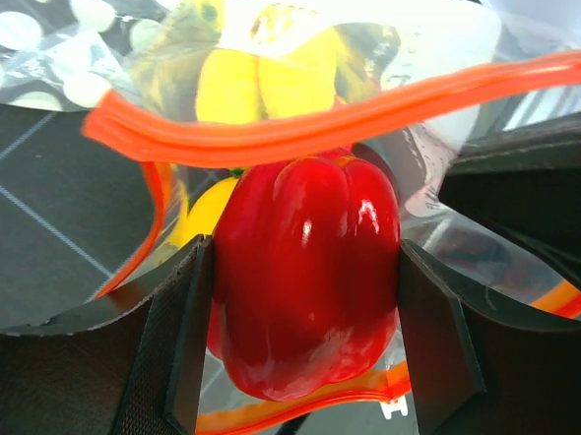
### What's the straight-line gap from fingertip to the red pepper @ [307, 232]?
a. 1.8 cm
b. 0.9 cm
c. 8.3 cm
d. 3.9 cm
d.

